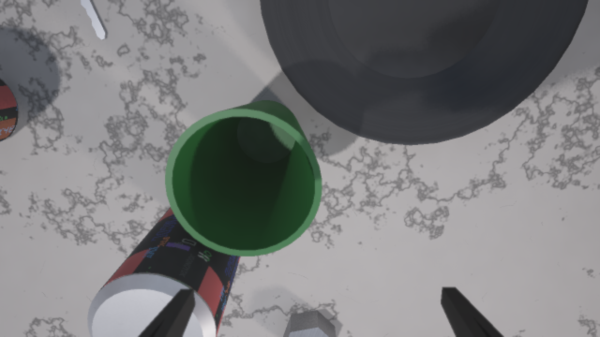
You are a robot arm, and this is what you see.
Q: What's the range from the camera to the cup at (x=245, y=180) (inches)?
A: 9
Q: What's the 3D distance the can at (x=160, y=281) to point (x=112, y=16) (inches)?
A: 7
Q: Is it the case that point (x=130, y=201) is closer to the camera than the can at (x=160, y=281)?
A: no
Q: Would you say point (x=112, y=16) sits under 7.4 inches away from the camera?
A: no
Q: If I'm looking through this camera, how far away is point (x=425, y=73) (inches)?
A: 10
Q: Work out how far point (x=481, y=199) is from the camera's viewpoint. Measure in inches.
A: 11
Q: Tell me the distance from the viewpoint to point (x=122, y=315). Measure in inches.
A: 6
Q: What's the distance to point (x=115, y=76) from the camera position (inches)?
A: 10
